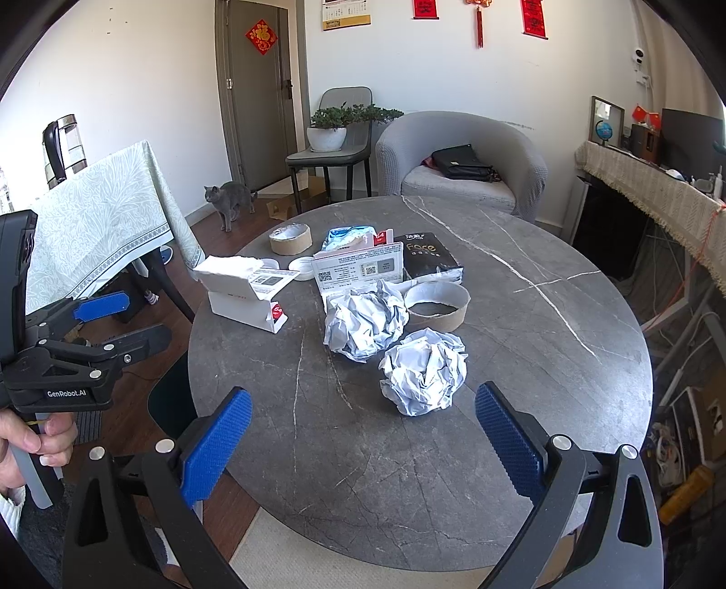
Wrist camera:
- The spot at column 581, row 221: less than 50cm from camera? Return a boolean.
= false
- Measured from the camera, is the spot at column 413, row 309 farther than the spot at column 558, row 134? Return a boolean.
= false
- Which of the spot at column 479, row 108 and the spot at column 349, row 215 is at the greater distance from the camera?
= spot at column 479, row 108
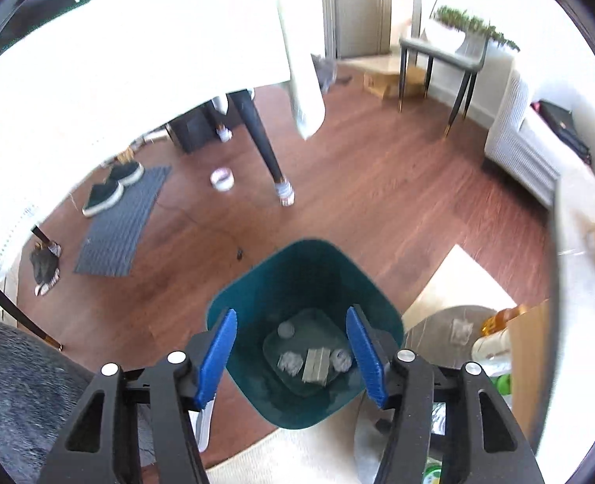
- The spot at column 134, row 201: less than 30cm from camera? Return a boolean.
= false
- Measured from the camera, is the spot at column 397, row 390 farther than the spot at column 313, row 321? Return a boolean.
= false
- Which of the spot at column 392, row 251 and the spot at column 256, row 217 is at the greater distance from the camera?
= spot at column 256, row 217
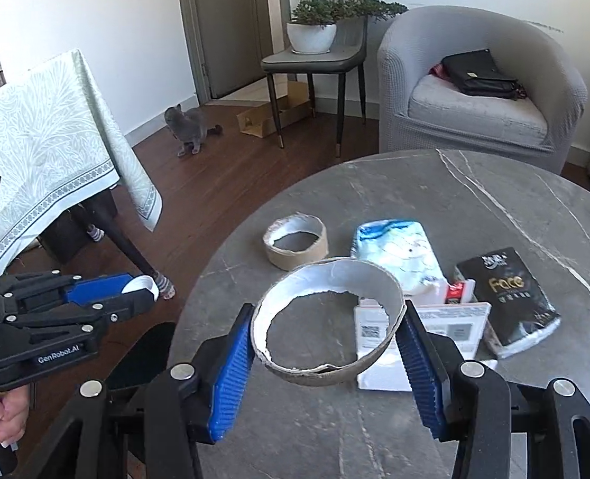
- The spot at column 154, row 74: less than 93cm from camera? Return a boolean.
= false
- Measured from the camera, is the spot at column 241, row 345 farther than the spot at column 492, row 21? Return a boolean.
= false
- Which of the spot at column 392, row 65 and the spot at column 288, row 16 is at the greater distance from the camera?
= spot at column 288, row 16
